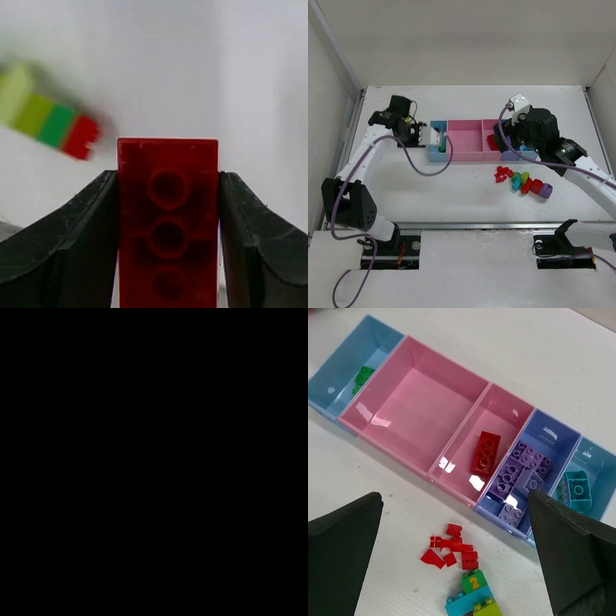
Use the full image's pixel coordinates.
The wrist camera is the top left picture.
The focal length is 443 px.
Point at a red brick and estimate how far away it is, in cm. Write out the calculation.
Pixel: (167, 240)
Opposite edges: (120, 239), (217, 239)
Span in the image = 217 − 120 = 97 px
Physical span ≈ 2.9 cm
Distance = focal length × physical span / span in the image = 443 × 2.9 / 97 = 13.2 cm
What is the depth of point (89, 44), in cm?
32.6
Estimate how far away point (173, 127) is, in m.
0.340
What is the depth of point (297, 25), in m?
0.257
